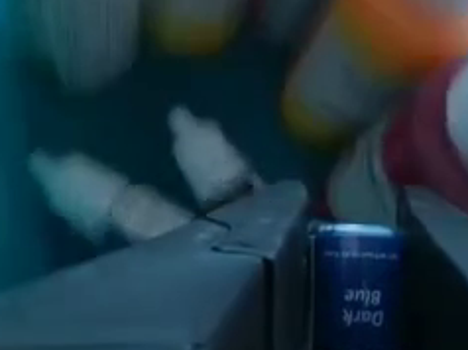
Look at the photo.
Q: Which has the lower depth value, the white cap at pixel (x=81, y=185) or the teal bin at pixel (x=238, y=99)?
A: white cap
